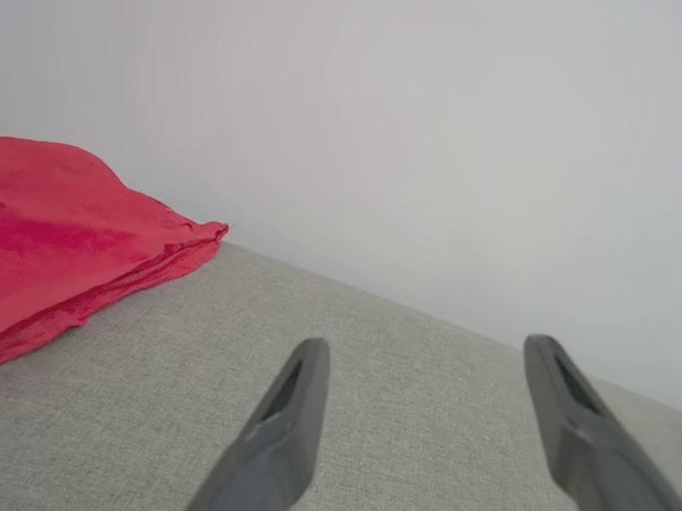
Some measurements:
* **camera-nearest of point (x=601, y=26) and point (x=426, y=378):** Point (x=426, y=378)
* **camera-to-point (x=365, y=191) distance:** 57.9 centimetres
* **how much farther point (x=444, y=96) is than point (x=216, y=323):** 16.9 centimetres
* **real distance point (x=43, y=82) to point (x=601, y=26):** 60.3 centimetres
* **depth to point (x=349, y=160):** 56.9 centimetres
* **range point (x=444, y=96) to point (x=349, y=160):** 12.6 centimetres
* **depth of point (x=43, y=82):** 60.0 centimetres
